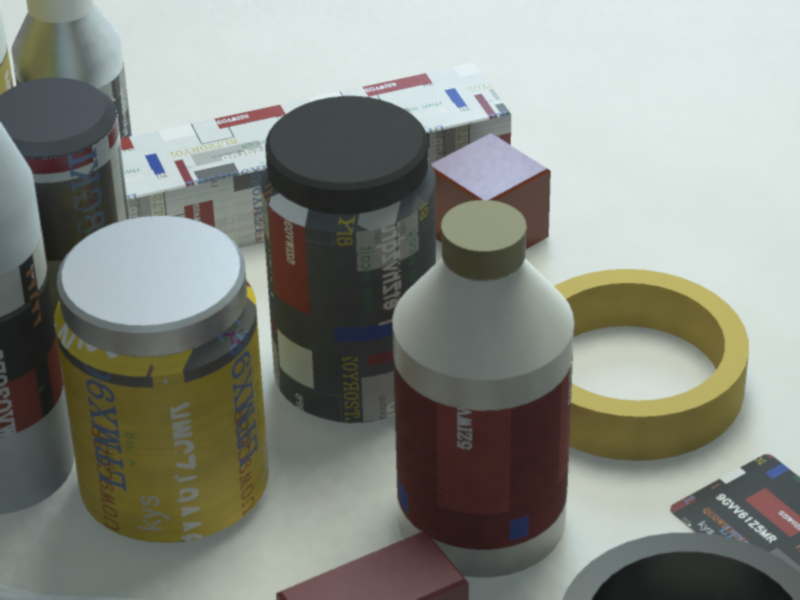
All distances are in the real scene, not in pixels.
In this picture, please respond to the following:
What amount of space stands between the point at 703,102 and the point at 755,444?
250 millimetres

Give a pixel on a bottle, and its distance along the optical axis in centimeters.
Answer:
(483, 398), 79.1 centimeters

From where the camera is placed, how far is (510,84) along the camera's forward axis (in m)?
1.114

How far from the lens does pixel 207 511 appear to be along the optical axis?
2.796 ft

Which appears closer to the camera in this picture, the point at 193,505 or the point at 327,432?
the point at 193,505

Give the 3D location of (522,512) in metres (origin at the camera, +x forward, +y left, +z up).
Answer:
(0.831, -0.046, -0.080)

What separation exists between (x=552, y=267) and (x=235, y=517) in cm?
21.3

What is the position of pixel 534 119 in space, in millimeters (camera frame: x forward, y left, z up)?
(1090, -66, 89)

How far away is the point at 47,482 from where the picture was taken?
0.883 m

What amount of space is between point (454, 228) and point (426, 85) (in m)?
0.267

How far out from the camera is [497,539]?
83.6 cm

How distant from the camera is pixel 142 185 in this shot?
98.1 cm

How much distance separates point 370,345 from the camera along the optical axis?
885 millimetres

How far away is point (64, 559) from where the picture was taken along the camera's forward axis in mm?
860

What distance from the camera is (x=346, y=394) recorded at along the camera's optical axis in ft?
2.954

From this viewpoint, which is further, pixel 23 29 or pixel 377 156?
pixel 23 29

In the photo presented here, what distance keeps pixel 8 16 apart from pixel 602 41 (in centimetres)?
31.3

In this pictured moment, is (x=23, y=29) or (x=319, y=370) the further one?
(x=23, y=29)
